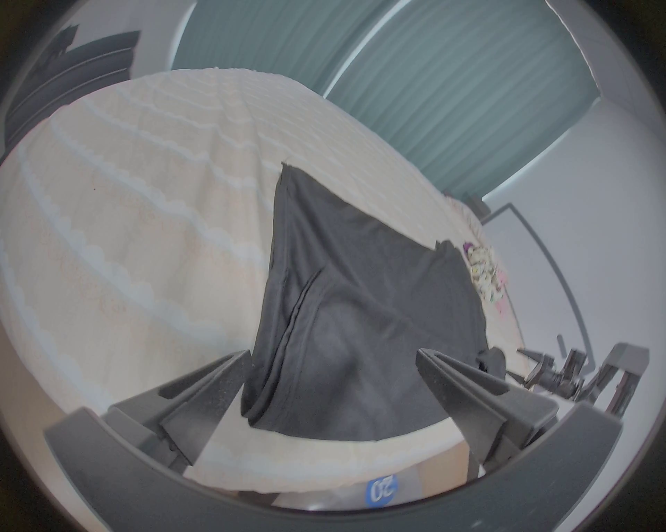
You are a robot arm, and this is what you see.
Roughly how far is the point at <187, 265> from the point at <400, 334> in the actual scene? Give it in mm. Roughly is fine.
222 mm
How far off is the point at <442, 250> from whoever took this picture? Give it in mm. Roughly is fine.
433 mm
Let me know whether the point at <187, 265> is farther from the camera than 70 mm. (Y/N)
Y
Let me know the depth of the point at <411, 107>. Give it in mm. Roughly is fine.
1061 mm
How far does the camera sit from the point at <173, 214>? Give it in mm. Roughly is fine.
123 mm
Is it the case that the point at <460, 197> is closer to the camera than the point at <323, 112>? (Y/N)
N
